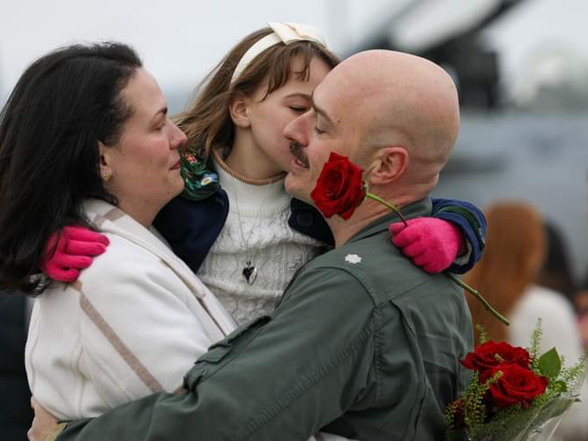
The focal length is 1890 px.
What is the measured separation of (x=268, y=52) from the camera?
4.79 meters

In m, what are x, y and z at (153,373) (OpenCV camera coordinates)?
(-0.28, 0.30, 3.74)

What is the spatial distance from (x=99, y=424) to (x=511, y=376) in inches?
33.8

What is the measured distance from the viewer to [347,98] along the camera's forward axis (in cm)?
410

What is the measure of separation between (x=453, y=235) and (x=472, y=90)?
17383 mm

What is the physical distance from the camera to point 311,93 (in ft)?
15.4

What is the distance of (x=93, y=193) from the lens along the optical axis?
4.16m

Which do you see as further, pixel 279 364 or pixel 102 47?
pixel 102 47

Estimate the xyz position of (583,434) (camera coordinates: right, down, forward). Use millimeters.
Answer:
(1326, 981, 8653)

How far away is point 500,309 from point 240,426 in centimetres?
502

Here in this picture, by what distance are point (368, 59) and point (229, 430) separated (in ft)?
3.37

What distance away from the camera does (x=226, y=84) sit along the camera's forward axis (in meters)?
5.10

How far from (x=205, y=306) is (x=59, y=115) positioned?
0.53 meters

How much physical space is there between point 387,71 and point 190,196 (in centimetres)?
74

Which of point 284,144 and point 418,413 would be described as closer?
point 418,413

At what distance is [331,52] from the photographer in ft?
15.9

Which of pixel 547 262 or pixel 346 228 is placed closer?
pixel 346 228

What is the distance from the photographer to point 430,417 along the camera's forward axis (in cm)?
395

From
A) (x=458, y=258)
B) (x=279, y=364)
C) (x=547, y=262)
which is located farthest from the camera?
(x=547, y=262)

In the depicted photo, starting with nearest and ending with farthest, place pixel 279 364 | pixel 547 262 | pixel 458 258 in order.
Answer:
pixel 279 364, pixel 458 258, pixel 547 262

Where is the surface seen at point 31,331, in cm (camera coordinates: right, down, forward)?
(-59, 25, 422)

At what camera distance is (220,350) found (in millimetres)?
3644

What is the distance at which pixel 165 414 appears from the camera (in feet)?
11.5
